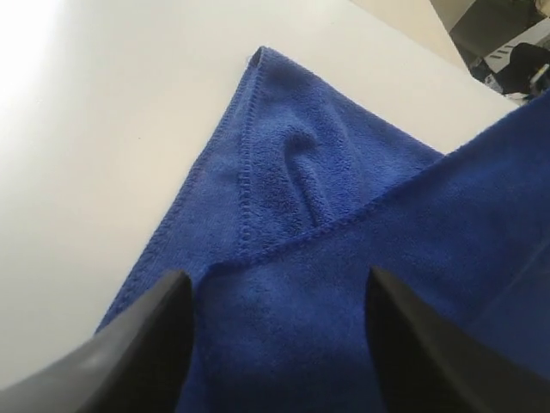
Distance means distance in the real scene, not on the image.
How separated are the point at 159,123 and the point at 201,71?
67 millimetres

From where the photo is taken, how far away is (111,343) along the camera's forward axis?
0.260 feet

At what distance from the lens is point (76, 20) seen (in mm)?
268

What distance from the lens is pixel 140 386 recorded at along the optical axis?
0.077 meters

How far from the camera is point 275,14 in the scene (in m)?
0.407

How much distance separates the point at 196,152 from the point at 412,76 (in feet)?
1.106

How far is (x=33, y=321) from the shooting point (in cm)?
14.5

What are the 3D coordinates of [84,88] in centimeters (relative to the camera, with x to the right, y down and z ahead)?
(-10.2, -5.4, 23.1)

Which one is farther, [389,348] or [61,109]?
[61,109]

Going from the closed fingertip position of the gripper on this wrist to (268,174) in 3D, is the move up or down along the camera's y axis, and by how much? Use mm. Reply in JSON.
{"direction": "up", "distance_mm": 39}

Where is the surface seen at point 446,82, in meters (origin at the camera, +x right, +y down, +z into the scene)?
(0.214, -0.130, 0.528)

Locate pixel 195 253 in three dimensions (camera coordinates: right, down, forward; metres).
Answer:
(-0.033, 0.028, 0.177)

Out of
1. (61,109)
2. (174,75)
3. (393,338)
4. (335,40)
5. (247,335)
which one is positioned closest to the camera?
(393,338)

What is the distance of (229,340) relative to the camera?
149 mm

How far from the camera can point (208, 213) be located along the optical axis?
0.195 m

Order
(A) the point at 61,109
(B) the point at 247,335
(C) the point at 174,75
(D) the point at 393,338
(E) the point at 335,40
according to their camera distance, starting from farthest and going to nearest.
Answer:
(E) the point at 335,40 > (C) the point at 174,75 > (A) the point at 61,109 > (B) the point at 247,335 > (D) the point at 393,338

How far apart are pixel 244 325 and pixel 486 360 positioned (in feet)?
0.310

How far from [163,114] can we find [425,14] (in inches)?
32.39

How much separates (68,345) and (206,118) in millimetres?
148

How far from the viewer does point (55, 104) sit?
0.215 meters

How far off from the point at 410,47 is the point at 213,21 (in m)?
0.314

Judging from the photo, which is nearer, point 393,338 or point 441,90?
point 393,338

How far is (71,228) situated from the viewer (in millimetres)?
173

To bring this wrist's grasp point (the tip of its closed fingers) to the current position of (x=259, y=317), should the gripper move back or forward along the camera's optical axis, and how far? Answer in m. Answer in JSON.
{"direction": "forward", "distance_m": 0.036}

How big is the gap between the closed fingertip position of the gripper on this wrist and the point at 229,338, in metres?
0.040

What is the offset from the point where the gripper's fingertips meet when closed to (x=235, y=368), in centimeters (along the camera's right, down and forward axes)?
(-1.4, 2.9, 2.4)

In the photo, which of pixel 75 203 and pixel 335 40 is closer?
pixel 75 203
